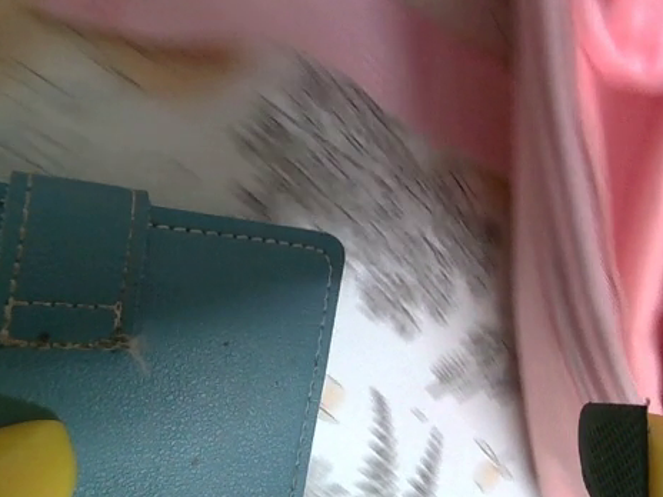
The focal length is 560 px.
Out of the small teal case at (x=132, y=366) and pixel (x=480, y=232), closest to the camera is the small teal case at (x=132, y=366).
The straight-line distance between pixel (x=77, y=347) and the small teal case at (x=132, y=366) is 1 centimetre.
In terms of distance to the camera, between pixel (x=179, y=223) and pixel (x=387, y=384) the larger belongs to pixel (x=387, y=384).
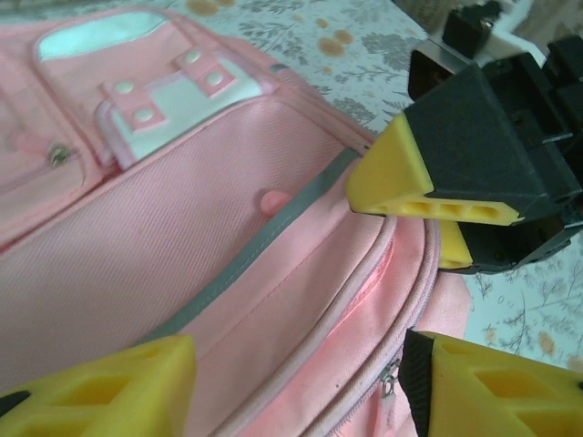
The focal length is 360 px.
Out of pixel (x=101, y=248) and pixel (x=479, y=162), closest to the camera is pixel (x=479, y=162).
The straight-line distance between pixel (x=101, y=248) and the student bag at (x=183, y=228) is 5 centimetres.
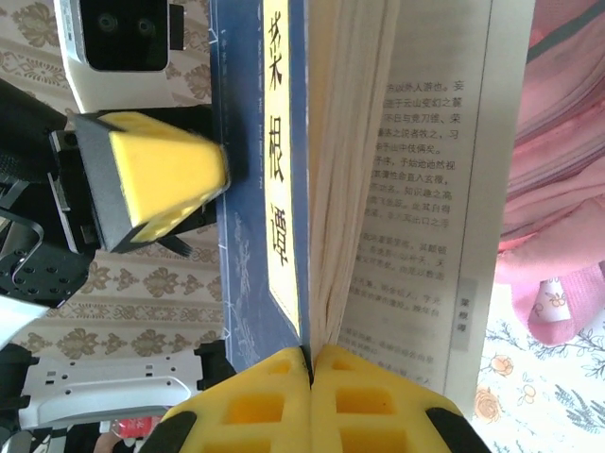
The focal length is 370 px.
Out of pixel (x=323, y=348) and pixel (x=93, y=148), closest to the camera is pixel (x=323, y=348).
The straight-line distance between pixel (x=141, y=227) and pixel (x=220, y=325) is 78 centimetres.
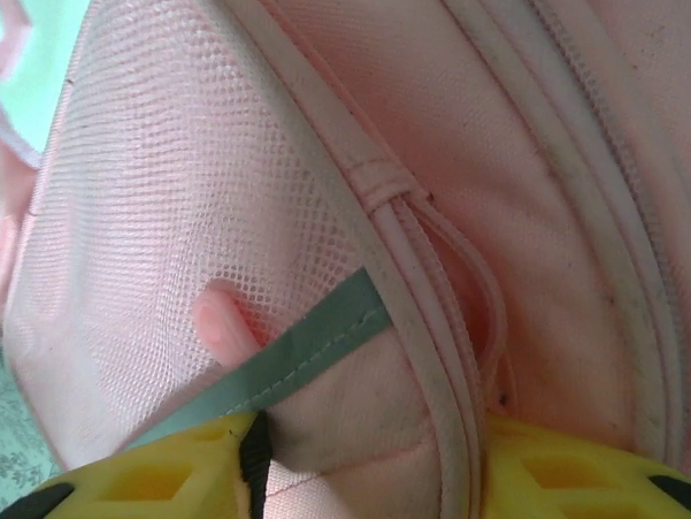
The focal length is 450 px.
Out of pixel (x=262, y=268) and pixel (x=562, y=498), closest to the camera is pixel (x=562, y=498).
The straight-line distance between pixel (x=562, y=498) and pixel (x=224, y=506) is 5 centimetres.
